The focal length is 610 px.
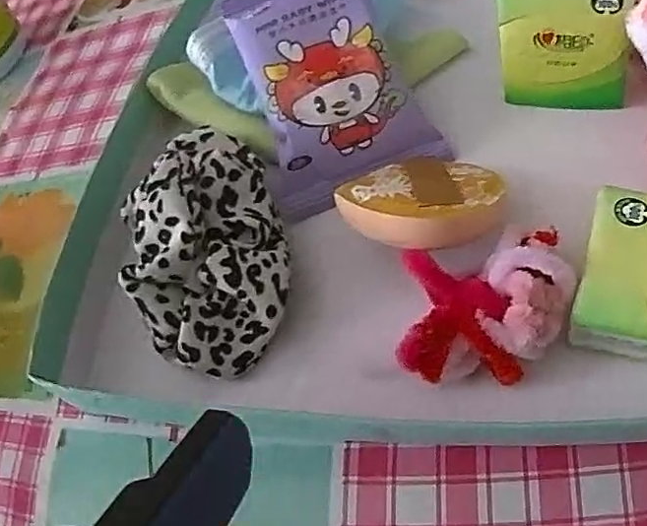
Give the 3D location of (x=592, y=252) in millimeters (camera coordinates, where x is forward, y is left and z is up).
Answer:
(154, -73, 3)

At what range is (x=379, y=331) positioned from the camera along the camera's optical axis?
0.623 ft

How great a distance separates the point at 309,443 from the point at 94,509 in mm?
87

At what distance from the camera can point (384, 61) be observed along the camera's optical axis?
21.2 centimetres

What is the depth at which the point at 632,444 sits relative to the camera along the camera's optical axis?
149mm

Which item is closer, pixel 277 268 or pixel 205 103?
pixel 277 268

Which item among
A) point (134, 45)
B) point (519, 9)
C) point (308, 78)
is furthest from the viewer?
point (134, 45)

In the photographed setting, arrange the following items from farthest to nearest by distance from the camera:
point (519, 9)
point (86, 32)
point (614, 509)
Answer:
point (86, 32) > point (519, 9) > point (614, 509)

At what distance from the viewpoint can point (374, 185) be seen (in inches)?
7.19

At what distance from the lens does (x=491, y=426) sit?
5.54 inches

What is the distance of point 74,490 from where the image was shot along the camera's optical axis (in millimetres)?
199

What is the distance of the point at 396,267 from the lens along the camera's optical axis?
200 mm

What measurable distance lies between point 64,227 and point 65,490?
12.0 centimetres

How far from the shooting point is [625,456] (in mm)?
148

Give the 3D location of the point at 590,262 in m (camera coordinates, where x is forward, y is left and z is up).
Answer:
(0.153, -0.072, 0.000)

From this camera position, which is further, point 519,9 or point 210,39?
point 210,39

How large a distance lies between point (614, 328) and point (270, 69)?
0.496 feet

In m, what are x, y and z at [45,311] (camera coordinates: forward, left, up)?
(0.202, 0.102, -0.018)

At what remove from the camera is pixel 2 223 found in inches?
11.34

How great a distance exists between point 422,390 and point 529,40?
12.3 centimetres

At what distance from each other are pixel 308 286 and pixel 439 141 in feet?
0.23

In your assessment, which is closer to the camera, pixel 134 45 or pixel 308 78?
pixel 308 78

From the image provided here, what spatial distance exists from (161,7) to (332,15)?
0.593 feet
